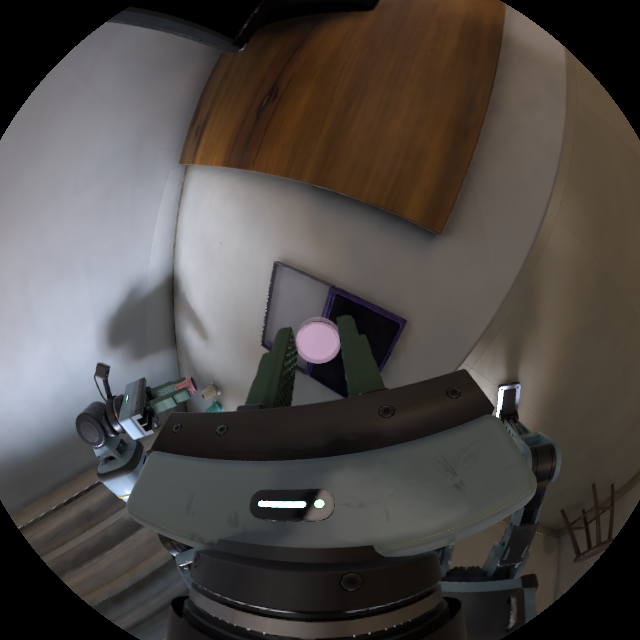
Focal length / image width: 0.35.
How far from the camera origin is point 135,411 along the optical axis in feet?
0.771

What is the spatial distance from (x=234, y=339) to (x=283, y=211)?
0.692 ft

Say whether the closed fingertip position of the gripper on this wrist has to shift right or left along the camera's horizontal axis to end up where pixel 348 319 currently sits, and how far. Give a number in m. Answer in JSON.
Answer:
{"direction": "right", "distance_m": 0.020}

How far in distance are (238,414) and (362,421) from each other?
0.040m

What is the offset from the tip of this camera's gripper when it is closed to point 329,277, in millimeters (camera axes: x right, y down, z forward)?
(11, -52, 62)

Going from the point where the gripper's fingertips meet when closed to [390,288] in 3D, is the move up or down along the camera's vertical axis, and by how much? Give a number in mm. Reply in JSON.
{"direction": "up", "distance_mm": 37}

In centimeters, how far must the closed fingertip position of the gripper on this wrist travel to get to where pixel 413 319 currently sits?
9.1

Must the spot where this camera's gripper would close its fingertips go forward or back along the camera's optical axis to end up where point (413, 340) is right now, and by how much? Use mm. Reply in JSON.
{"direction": "forward", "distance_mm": 37}

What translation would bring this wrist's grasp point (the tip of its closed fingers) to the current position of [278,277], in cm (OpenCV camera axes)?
(-4.5, -5.8, 9.4)

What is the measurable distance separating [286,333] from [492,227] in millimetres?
176

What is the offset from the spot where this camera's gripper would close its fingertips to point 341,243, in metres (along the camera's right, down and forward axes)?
(0.022, -0.081, 0.045)

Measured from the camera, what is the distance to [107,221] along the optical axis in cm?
21.6

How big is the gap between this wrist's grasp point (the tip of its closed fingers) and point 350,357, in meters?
0.052

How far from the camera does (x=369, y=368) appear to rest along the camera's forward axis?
0.092 meters

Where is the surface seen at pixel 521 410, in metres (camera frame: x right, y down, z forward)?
(0.784, 0.352, 0.554)

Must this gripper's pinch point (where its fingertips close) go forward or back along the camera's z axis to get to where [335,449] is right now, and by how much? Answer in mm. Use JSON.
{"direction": "back", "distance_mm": 104}

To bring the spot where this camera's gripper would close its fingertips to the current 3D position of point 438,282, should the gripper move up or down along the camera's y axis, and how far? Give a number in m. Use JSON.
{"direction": "up", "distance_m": 0.041}

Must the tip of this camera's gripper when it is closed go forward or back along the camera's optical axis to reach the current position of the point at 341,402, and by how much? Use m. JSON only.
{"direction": "back", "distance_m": 0.090}

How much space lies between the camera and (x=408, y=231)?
0.163m

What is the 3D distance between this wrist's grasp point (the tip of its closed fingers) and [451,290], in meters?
0.116
